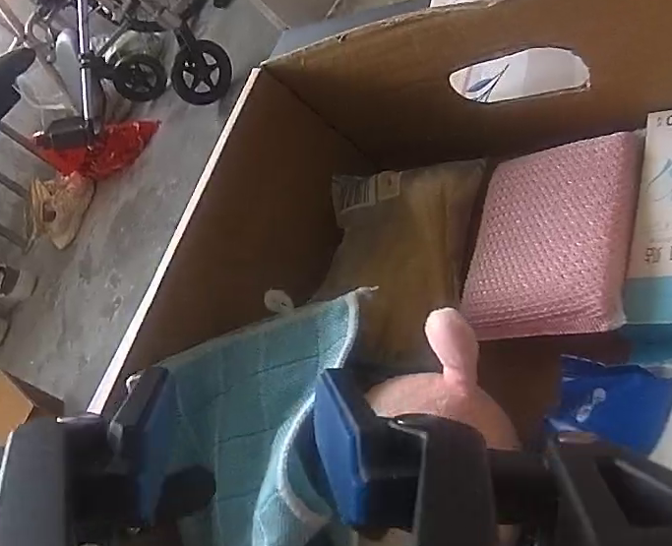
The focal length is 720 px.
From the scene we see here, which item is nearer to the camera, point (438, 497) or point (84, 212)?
point (438, 497)

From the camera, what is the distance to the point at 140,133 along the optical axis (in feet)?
6.720

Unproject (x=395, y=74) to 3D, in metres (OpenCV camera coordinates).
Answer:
(0.033, -0.106, 0.388)

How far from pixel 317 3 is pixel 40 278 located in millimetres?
1147

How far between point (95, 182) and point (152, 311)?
191.1 centimetres

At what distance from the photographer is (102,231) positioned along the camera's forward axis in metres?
1.969

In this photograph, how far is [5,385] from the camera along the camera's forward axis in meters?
1.468

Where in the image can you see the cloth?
[277,372]

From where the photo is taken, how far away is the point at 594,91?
0.334 meters

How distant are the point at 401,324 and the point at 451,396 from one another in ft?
0.332

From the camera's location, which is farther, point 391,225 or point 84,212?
point 84,212

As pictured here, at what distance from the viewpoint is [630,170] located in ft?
1.050

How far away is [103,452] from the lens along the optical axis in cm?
9.4

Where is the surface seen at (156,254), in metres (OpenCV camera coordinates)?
(-0.416, -0.042, 1.699)

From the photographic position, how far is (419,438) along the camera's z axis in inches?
3.73

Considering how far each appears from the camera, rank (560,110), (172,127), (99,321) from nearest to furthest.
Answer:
(560,110) < (99,321) < (172,127)

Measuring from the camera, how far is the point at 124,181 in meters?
2.036

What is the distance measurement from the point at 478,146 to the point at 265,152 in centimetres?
12.1

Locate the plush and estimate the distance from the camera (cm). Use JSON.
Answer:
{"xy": [453, 348], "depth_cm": 28.5}
